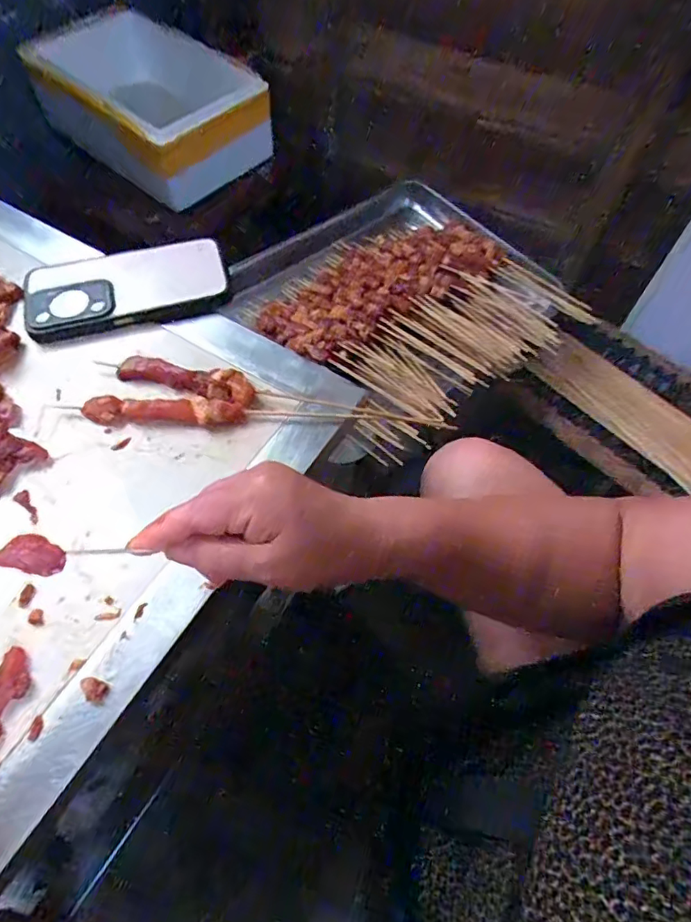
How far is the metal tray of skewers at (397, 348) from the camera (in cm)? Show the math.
Endpoints: (334, 456), (560, 284)
Real size ≈ 38.7 cm
Size in the image = √((560 - 334)² + (456 - 284)²) = 284 px
Focal length ≈ 510 px
Depth = focal length · real size / size in the image = 510 · 38.7 / 284 = 69.5 cm
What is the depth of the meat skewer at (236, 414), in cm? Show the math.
Endpoints: (78, 412), (440, 422)
Real size ≈ 27.3 cm
Size in the image = √((440 - 78)² + (422 - 412)²) = 362 px
Depth = focal length · real size / size in the image = 510 · 27.3 / 362 = 38.5 cm
